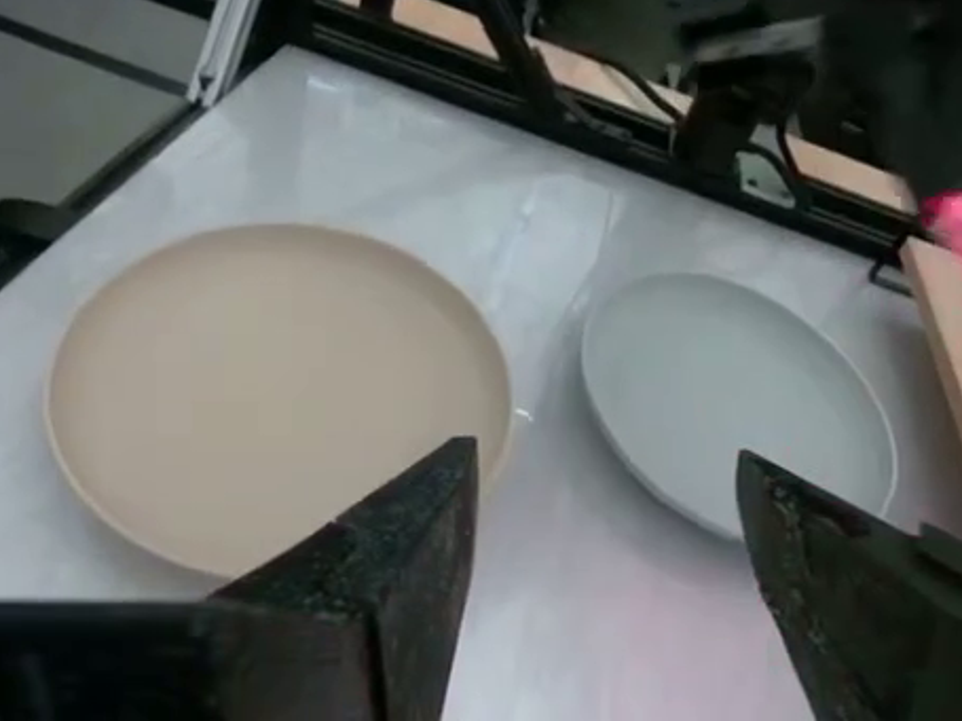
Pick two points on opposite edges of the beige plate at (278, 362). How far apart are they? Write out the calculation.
Real span ≈ 18.9 cm
Edges: (60, 462), (477, 311)
Span in pixels = sqrt((477 - 60)^2 + (462 - 311)^2) = 443 px
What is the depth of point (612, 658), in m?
0.287
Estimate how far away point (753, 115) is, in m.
0.524
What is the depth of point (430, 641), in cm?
7.9
